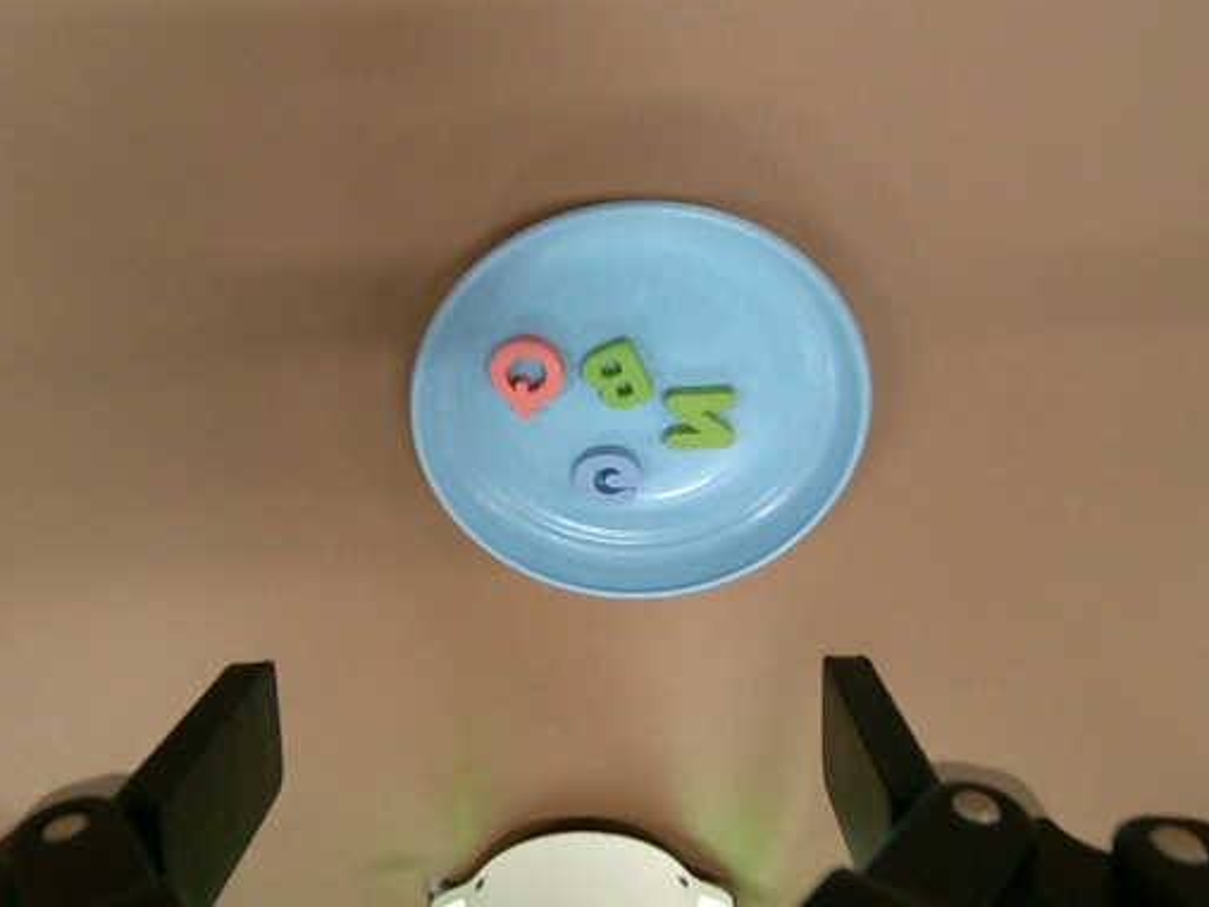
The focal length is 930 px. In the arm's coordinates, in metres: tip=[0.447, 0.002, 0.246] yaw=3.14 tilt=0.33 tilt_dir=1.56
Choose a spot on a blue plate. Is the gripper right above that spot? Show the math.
Blue plate: pixel (640, 399)
Where the gripper would land: (579, 231)
Offset right in the image ≈ 0.025 m
Offset up in the image ≈ -0.077 m
Image right, in the arm's axes = (cos(yaw), sin(yaw)) = (cos(3.14), sin(3.14)) = (-1.000, 0.002)
Image up, in the arm's axes = (-sin(yaw), cos(yaw)) = (-0.002, -1.000)
Move = offset right × image right + offset up × image up = 0.025 × (-1.000, 0.002) + (-0.077) × (-0.002, -1.000) = (-0.025, 0.077) m
New position = tip + move = (0.447, 0.002) + (-0.025, 0.077) = (0.422, 0.079) m
Length of the move = √((-0.025)² + 0.077²) = 0.081 m
Lined up (within 0.02 m)? 0.081 ≥ 0.02, so no
